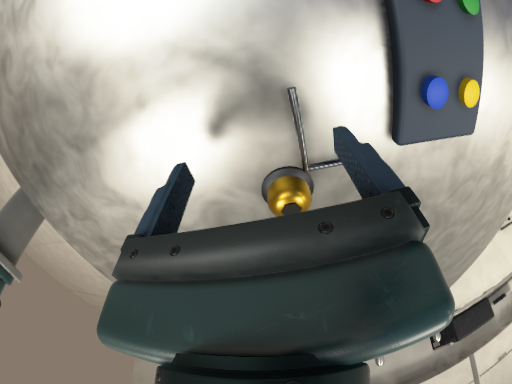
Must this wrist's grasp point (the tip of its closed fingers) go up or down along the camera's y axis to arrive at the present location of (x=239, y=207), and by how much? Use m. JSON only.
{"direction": "down", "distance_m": 0.045}

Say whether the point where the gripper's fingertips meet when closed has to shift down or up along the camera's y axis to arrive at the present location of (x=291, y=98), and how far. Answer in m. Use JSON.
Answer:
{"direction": "up", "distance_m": 0.047}

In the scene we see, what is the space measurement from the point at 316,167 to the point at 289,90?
0.259 ft

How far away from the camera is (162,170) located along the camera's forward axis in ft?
0.67

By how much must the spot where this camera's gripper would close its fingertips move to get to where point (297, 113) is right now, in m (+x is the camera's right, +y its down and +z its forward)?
(0.032, -0.037, 0.010)

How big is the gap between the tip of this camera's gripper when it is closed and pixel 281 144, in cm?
4.6

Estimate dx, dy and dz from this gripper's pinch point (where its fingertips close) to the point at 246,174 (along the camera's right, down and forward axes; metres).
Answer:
(-0.012, 0.010, 0.059)

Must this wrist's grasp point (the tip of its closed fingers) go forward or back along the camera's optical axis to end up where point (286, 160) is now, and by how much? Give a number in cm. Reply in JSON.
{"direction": "forward", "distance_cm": 4.8}

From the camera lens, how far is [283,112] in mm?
168

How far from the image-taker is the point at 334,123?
0.566ft

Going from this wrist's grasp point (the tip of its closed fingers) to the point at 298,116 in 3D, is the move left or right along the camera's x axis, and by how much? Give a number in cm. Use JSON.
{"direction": "right", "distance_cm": 3.3}

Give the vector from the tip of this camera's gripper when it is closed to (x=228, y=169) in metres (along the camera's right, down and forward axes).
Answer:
(-0.030, 0.005, 0.055)

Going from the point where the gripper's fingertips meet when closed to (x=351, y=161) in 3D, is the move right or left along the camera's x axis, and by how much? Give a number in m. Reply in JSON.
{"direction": "right", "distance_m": 0.052}

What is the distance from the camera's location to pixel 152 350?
0.131 feet

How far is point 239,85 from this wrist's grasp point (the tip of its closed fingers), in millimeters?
61

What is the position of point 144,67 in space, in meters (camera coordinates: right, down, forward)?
(-0.094, -0.105, 0.137)

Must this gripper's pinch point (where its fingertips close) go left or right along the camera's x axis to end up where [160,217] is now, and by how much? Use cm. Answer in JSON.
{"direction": "left", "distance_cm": 5.6}

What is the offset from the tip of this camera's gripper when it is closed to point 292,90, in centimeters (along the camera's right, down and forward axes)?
(2.6, -5.2, -0.2)
